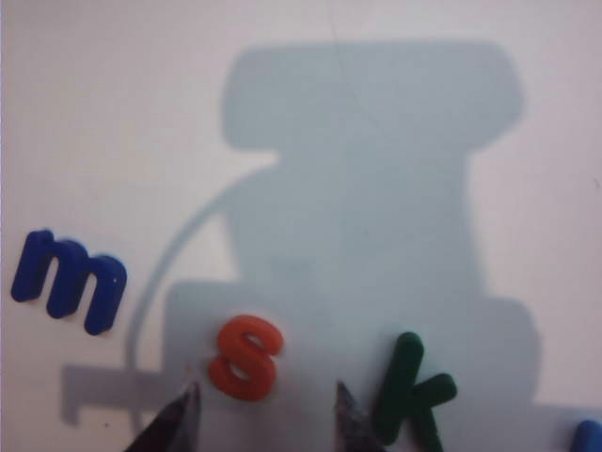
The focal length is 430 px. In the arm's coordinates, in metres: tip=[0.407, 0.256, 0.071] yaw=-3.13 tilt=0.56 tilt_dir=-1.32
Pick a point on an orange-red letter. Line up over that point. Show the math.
Orange-red letter: at (241, 352)
Going straight down, the gripper lands at: (292, 350)
Gap right in the picture ≈ -0.014 m
Gap up in the picture ≈ -0.001 m
Picture right, in the arm's axes = (cos(yaw), sin(yaw)) = (cos(-3.13), sin(-3.13)) = (-1.000, -0.012)
Picture up, in the arm's axes = (-sin(yaw), cos(yaw)) = (0.012, -1.000)
Move = gap right · picture right + gap up · picture up = -0.014 · (-1.000, -0.012) + (-0.001) · (0.012, -1.000) = (0.014, 0.001) m
Goal = tip + move = (0.407, 0.256) + (0.014, 0.001) = (0.421, 0.257) m
Length of the move = √(0.014² + 0.001²) = 0.014 m
Lined up before moving (within 0.02 m)? 0.014 < 0.02, so yes
